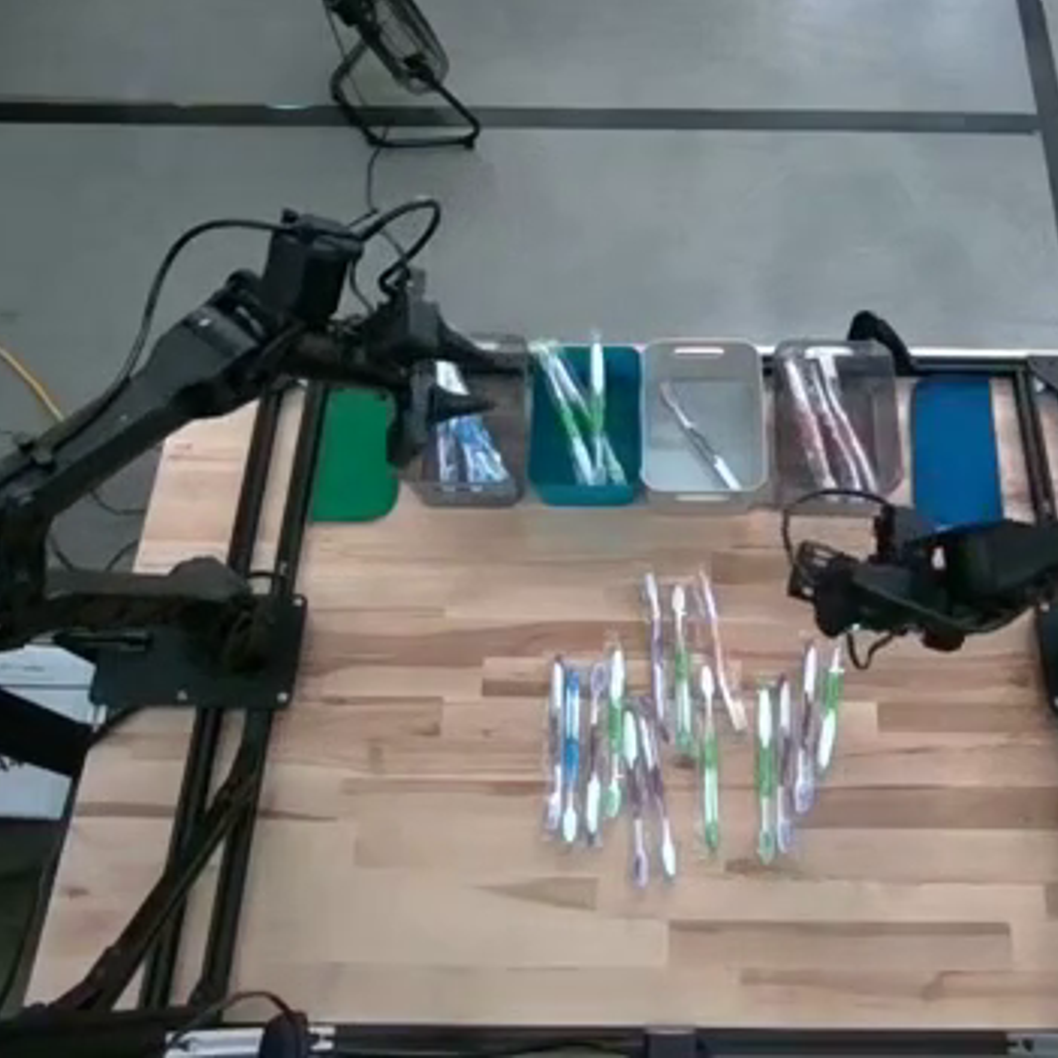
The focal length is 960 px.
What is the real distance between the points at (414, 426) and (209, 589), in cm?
27.0
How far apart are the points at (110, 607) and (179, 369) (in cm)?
21.8
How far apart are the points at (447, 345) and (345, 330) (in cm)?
10.3
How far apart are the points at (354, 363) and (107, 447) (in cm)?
20.3
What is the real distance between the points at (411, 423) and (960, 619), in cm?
48.0
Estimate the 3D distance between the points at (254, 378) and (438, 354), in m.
0.197
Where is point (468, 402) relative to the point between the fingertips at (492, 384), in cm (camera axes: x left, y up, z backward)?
1.7, -2.1, 3.4
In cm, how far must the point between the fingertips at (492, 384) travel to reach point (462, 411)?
4.4
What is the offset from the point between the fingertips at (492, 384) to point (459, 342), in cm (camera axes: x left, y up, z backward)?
2.8, 3.7, 1.9
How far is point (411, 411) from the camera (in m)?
0.822
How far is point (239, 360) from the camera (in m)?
0.735
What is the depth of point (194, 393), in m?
0.725
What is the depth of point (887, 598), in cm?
79.1
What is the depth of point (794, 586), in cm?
90.0
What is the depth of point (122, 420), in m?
0.695
